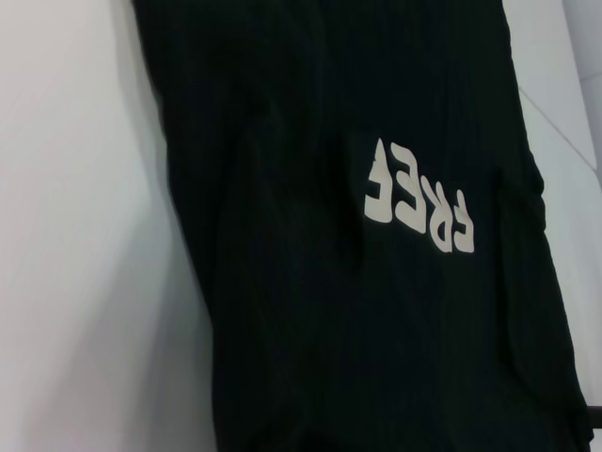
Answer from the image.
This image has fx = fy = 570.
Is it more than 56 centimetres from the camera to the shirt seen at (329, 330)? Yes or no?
no
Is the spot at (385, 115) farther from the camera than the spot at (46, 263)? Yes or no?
yes
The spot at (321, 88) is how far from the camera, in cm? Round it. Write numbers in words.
twenty-six centimetres
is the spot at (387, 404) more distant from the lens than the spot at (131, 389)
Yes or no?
yes
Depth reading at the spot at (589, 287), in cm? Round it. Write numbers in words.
sixty-five centimetres
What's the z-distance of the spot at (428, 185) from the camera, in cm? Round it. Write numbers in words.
thirty-six centimetres
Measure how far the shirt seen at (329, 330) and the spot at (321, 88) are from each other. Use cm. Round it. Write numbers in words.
eleven centimetres
